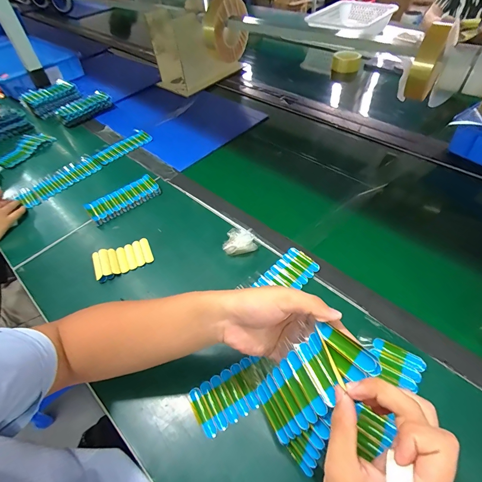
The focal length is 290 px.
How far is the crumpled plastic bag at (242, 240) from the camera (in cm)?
54.7
